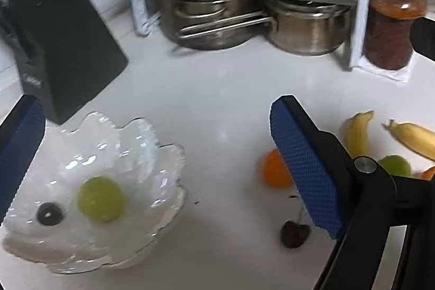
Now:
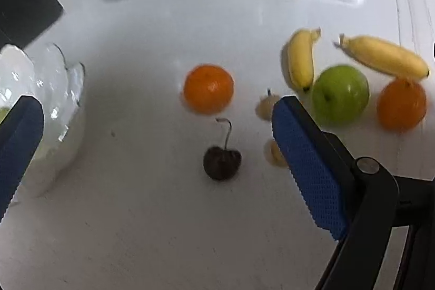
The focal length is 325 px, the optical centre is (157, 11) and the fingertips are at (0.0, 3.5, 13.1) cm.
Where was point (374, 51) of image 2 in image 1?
[417, 138]
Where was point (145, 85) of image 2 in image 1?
[218, 153]
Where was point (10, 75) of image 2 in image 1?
[96, 144]
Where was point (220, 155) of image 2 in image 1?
[295, 229]
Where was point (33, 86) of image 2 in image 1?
[119, 155]
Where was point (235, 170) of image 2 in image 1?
[304, 239]
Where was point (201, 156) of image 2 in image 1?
[278, 230]
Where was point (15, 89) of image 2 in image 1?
[101, 157]
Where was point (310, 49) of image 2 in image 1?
[367, 133]
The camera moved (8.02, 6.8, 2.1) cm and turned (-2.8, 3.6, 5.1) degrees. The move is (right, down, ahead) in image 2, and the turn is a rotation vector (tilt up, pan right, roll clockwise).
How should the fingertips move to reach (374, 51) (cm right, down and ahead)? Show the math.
Match in image 1: (417, 138)
Lens distortion: too large to triangulate
Depth by eye ~ 27.0 cm
Right of the camera ~ 21.7 cm
Down from the camera ~ 4.0 cm
Offset = (right, down, depth) - fingertips = (21.7, 4.0, 27.0) - (0.0, 3.5, 13.1) = (21.7, 0.5, 13.9) cm
Between the fingers? no
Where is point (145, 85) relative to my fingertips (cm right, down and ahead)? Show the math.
Match in image 1: (218, 153)
Lens distortion: too large to triangulate
Depth by eye ~ 34.5 cm
Right of the camera = (x - centre x) * depth / focal length = (145 - 157) * 34.5 / 325 = -1.3 cm
Down from the camera = (y - centre y) * depth / focal length = (85 - 11) * 34.5 / 325 = 7.9 cm
Offset = (right, down, depth) - fingertips = (-1.3, 7.9, 34.5) - (0.0, 3.5, 13.1) = (-1.3, 4.4, 21.4) cm
Between the fingers? no
